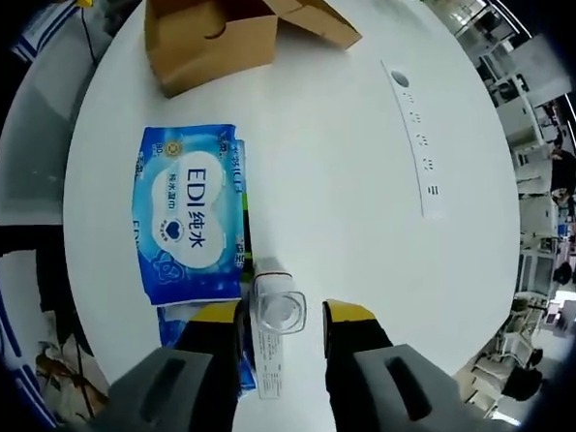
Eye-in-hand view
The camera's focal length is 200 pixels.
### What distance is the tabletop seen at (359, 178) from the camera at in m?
Approximately 0.244m

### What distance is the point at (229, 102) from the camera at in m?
Approximately 0.225m

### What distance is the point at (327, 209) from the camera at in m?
Approximately 0.235m

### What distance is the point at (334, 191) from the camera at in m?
Approximately 0.238m

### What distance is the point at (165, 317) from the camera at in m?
Approximately 0.162m

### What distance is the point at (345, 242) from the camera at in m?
Approximately 0.236m

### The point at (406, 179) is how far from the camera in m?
Approximately 0.256m

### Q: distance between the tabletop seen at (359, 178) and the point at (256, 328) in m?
Approximately 0.206m

